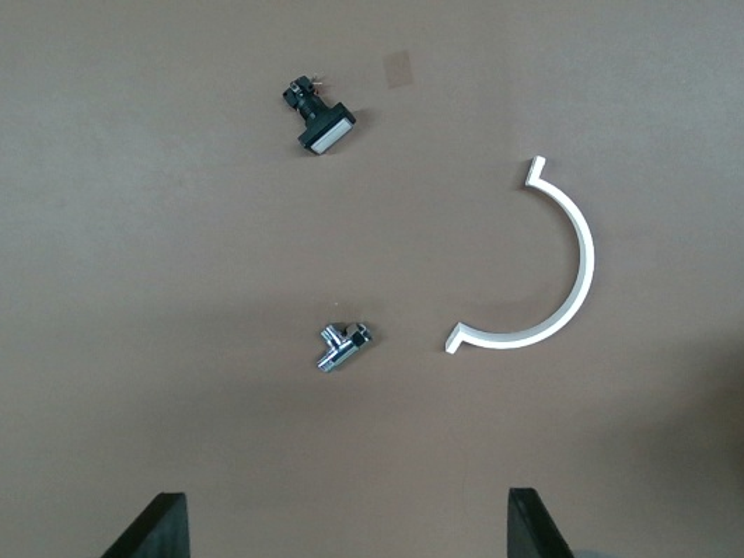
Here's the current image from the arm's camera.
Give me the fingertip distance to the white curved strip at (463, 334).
around 34.6 cm
